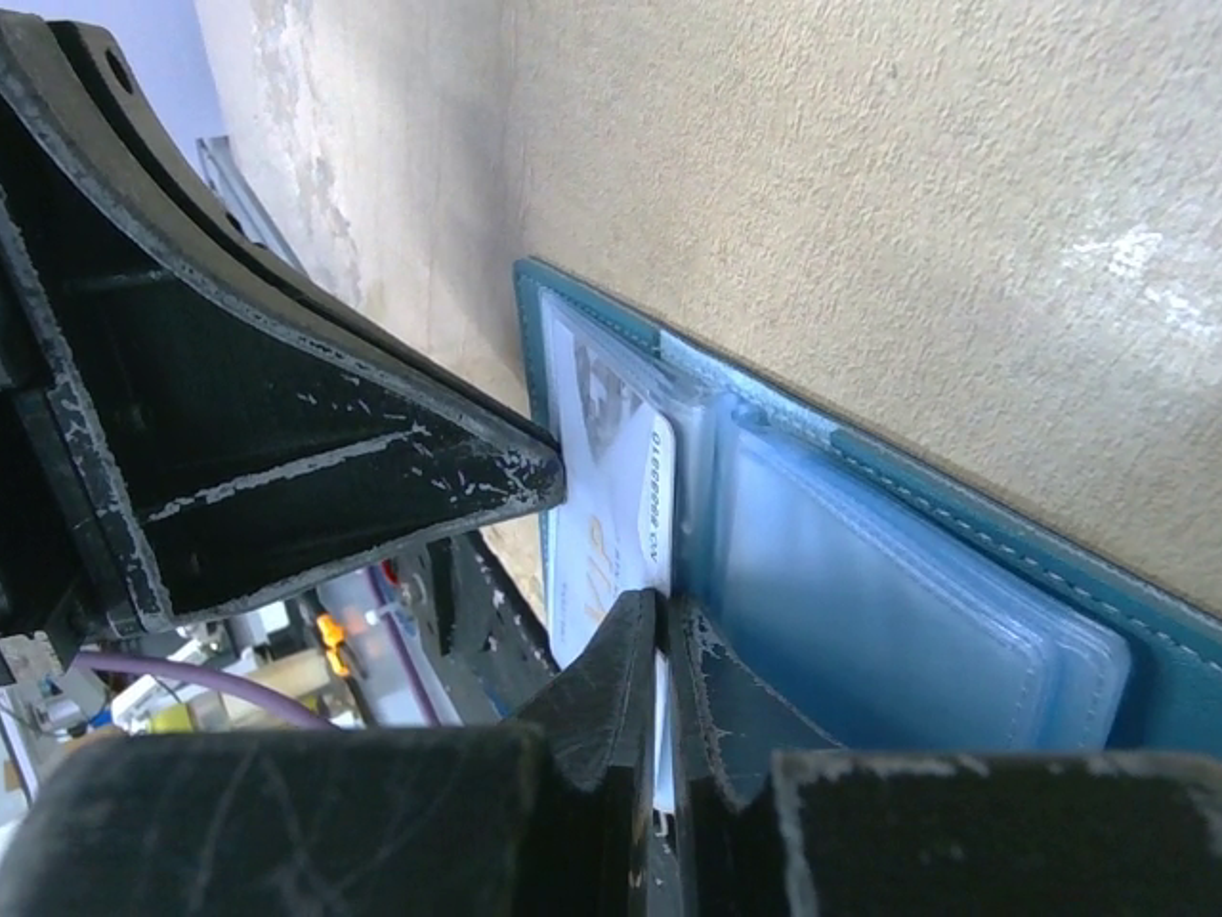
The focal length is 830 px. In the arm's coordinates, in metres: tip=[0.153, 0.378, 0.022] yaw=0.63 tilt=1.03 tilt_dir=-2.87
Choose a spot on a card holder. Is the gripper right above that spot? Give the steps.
Card holder: at (1215, 696)
Going straight down, the gripper lands at: (714, 597)
Offset right in the picture ≈ 0.078 m
Offset up in the picture ≈ 0.037 m (measured in the arm's xy plane; from this camera angle, the point appears below the landing spot)
Picture right, in the arm's axes = (cos(yaw), sin(yaw)) = (cos(0.63), sin(0.63)) = (0.808, 0.589)
Picture up, in the arm's axes = (-sin(yaw), cos(yaw)) = (-0.589, 0.808)
Move = offset right * picture right + offset up * picture up = 0.078 * (0.808, 0.589) + 0.037 * (-0.589, 0.808) = (0.041, 0.076) m
Goal = tip + move = (0.153, 0.378) + (0.041, 0.076) = (0.194, 0.454) m
Distance to move = sqrt(0.041^2 + 0.076^2) = 0.086 m
Lined up (within 0.02 m)? 0.086 >= 0.02, so no
